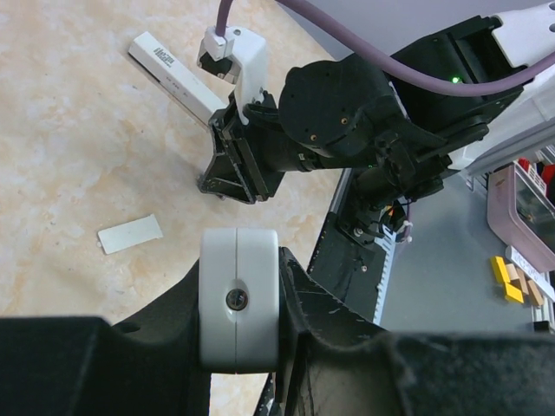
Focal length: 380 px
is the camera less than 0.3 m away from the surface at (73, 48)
No
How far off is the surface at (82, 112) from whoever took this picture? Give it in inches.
15.0 in
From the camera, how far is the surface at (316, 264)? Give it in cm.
49.2 cm
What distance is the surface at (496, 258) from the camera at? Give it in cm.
75.7 cm
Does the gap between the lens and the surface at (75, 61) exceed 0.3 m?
Yes
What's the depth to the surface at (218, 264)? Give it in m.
0.092 m
